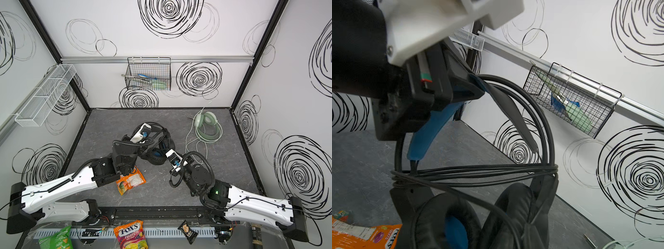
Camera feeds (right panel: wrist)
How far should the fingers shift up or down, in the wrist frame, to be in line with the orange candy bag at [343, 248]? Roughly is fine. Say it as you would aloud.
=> Down by seventeen centimetres.
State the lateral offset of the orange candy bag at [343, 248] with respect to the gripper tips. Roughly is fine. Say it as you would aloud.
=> Left by twenty-eight centimetres.
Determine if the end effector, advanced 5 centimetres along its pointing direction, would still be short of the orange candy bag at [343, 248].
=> Yes.
